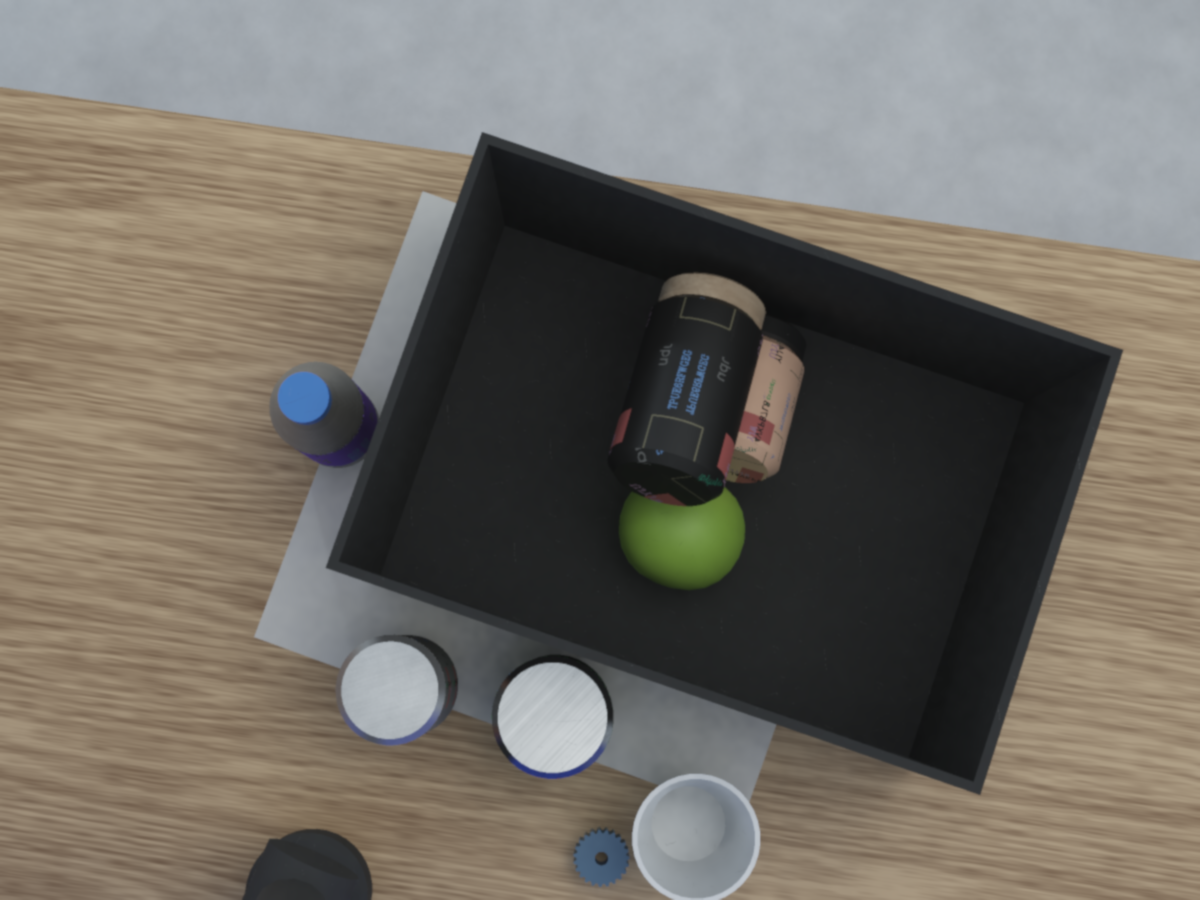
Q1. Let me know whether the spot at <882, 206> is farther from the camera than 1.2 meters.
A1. Yes.

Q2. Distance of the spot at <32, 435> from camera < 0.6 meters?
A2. No.

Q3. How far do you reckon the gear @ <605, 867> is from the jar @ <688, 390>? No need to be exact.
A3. Looks like 0.3 meters.

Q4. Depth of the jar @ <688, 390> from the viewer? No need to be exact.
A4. Close to 1.1 meters.

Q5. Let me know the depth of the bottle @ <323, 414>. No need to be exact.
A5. Close to 1.1 meters.

